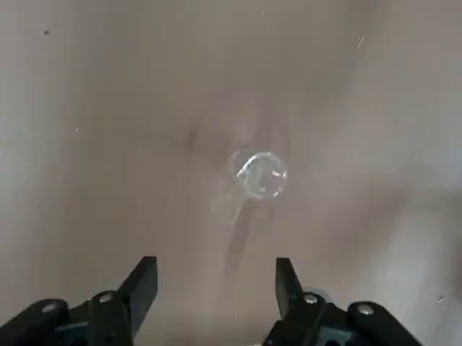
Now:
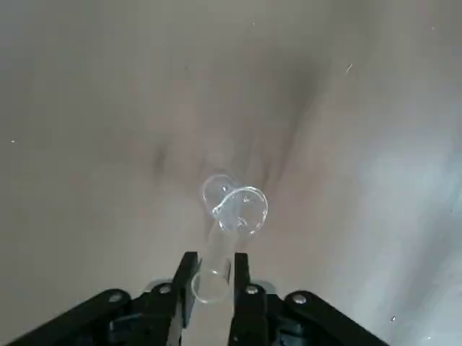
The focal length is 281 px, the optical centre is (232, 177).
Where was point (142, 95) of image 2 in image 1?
[171, 84]
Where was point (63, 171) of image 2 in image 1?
[113, 152]
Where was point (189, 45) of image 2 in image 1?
[207, 37]
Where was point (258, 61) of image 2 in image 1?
[269, 45]
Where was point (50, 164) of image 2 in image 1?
[102, 147]
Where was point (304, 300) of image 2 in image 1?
on the gripper
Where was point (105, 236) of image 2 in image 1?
[148, 208]
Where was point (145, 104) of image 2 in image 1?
[174, 92]
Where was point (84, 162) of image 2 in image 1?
[128, 144]
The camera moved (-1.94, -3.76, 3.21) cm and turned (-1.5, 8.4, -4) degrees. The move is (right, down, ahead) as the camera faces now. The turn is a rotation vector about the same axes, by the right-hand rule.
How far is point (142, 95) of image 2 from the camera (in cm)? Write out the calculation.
Match in image 1: (171, 84)
Lens distortion: small
With the camera's turn undone = (171, 84) rotated by (1.5, -8.4, 4) degrees = (133, 66)
Shift in y = 66 - 95 = -29 px
Pixels from centre = 66 - 177 = -111 px
Depth = (focal length * move down - pixels from centre * move ahead) / shift = (281 * (-3.76) - (-111) * 3.21) / (-29) = (-1056.56 - (-356.31)) / (-29) = -700.25 / (-29) = 24.1 cm
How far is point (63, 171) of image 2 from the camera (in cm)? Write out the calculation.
Match in image 1: (113, 152)
Lens distortion: small
With the camera's turn undone = (113, 152) rotated by (1.5, -8.4, 4) degrees = (63, 132)
Shift in y = 132 - 171 = -39 px
Pixels from centre = 132 - 177 = -45 px
Depth = (focal length * move down - pixels from centre * move ahead) / shift = (281 * (-3.76) - (-45) * 3.21) / (-39) = (-1056.56 - (-144.45)) / (-39) = -912.11 / (-39) = 23.4 cm
